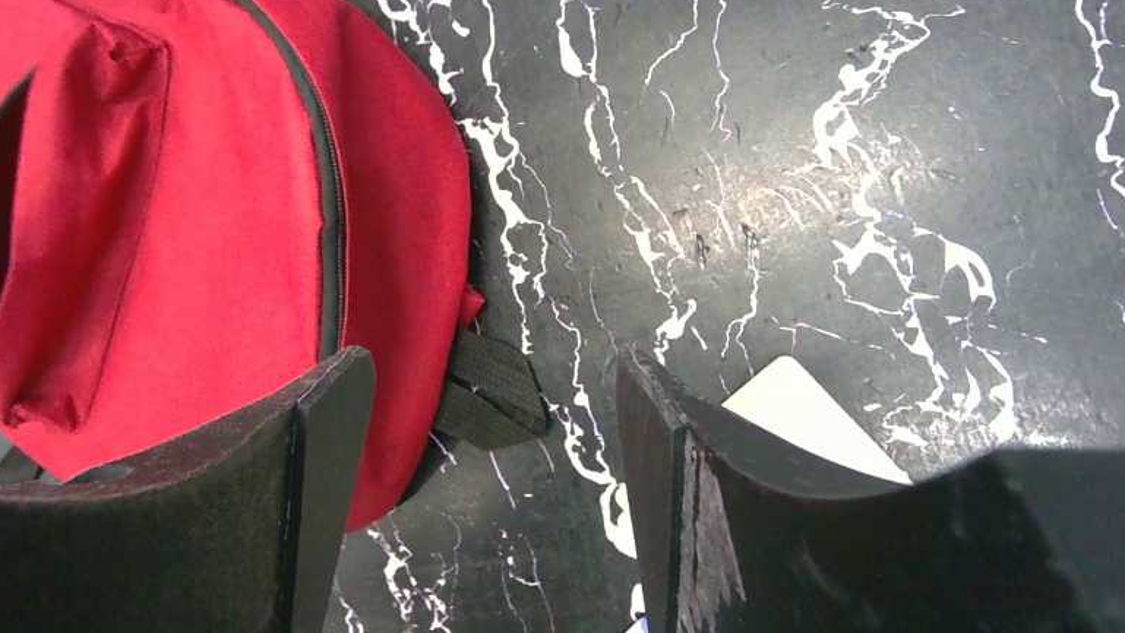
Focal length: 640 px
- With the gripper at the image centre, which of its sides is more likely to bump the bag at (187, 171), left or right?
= left
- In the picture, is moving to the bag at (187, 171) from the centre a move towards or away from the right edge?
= away from
